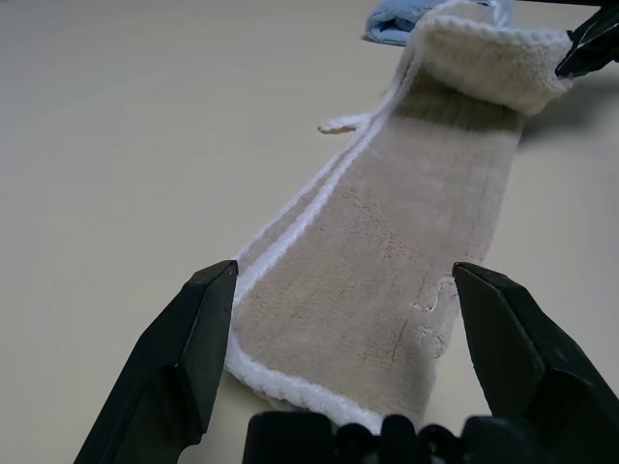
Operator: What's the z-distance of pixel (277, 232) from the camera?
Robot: 260 mm
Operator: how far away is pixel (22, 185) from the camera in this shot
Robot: 310 mm
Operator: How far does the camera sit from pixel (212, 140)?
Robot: 353 mm
